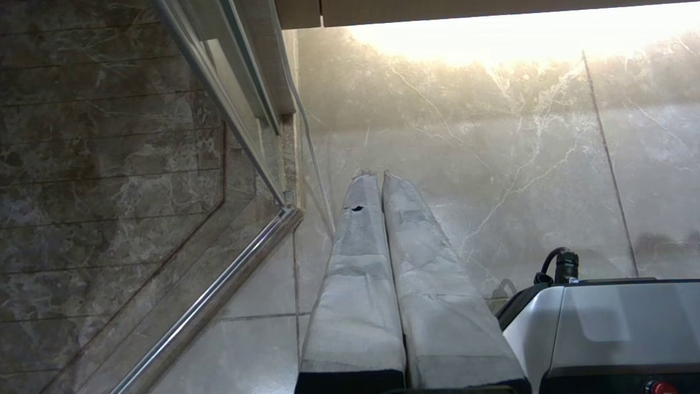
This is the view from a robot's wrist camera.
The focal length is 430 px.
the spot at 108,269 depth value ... 626 mm
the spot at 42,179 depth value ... 666 mm
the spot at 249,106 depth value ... 543 mm
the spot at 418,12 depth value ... 544 mm
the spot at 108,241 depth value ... 640 mm
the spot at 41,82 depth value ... 720 mm
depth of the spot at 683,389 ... 421 mm
